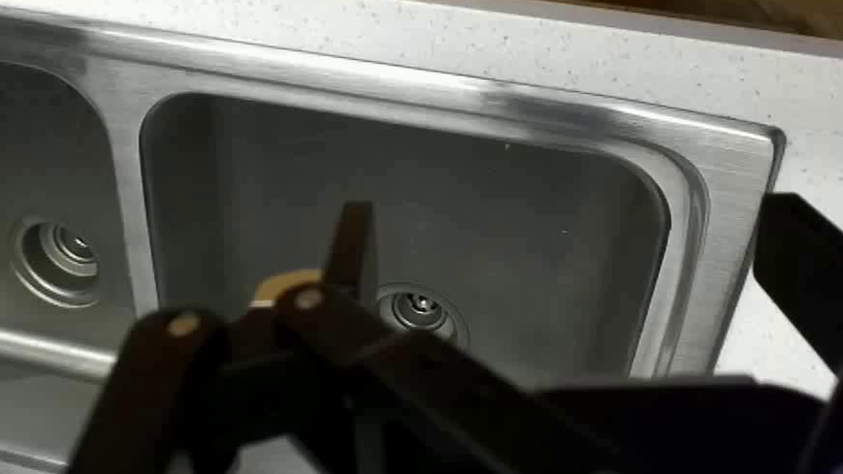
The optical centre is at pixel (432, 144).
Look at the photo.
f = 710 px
Operator: Camera-frame coordinates of the drain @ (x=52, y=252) (x forward, y right, z up), in mm?
Robot: [754, -404, -115]
